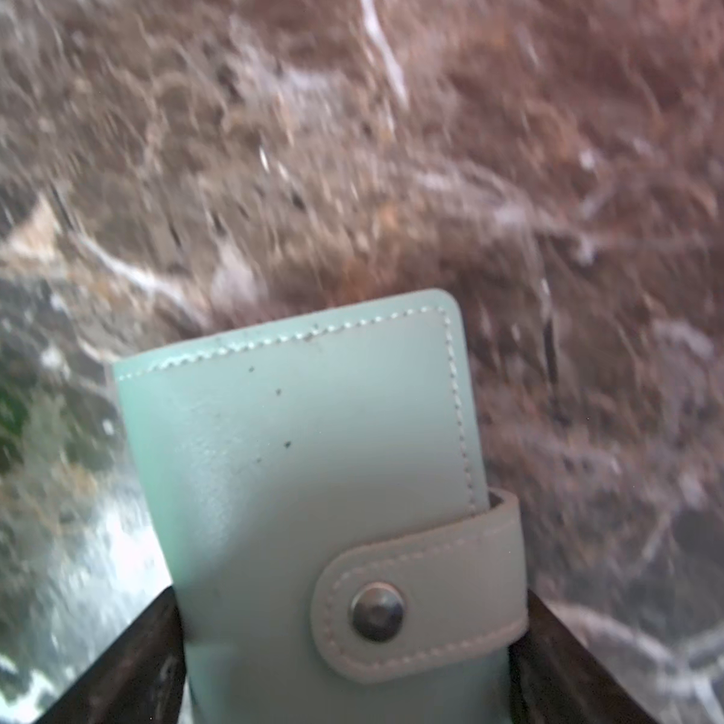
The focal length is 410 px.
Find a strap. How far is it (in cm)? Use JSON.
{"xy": [445, 565], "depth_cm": 7.7}
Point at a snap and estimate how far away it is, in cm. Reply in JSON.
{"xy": [377, 611], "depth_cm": 7.8}
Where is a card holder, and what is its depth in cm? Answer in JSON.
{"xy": [300, 439], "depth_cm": 8.3}
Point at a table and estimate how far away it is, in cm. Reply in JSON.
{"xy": [646, 187], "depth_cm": 9.8}
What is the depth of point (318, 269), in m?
0.102
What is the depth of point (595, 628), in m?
0.103
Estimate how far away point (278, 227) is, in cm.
10.2
